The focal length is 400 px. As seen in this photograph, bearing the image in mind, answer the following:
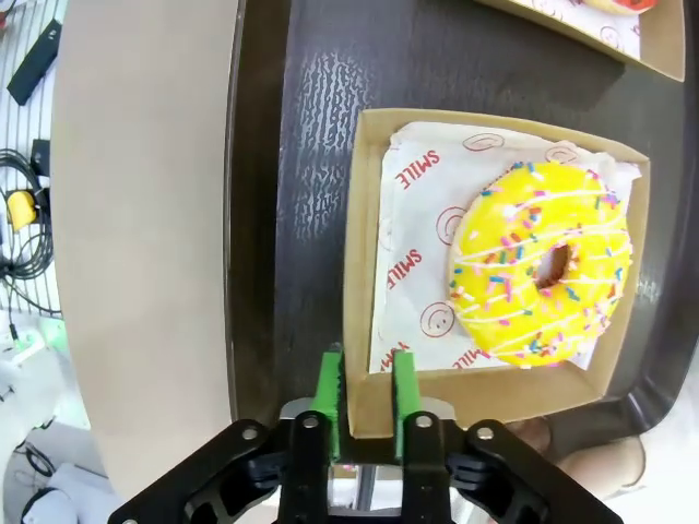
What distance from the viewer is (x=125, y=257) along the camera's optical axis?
400mm

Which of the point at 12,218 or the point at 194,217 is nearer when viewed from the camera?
the point at 194,217

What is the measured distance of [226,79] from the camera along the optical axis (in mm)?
356

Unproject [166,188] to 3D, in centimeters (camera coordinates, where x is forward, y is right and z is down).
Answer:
(38.3, -19.4, -8.7)

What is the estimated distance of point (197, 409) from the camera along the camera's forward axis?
455mm

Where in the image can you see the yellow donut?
[541,262]

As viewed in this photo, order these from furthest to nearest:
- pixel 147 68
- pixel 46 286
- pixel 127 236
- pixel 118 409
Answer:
pixel 46 286 > pixel 118 409 > pixel 127 236 > pixel 147 68

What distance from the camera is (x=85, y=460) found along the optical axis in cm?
152.0

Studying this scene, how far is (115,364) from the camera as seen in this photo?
43.6cm

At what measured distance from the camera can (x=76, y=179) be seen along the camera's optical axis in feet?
1.23

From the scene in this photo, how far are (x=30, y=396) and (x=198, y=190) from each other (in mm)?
477

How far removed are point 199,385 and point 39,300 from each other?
0.40 meters

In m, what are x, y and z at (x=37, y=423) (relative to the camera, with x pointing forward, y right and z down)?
(0.489, -0.533, 0.259)

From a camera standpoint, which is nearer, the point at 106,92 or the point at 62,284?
the point at 106,92

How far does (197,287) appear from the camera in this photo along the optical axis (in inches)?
16.25

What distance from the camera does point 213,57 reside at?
348mm

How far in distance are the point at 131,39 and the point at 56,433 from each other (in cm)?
198.9

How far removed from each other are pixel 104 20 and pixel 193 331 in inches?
15.12
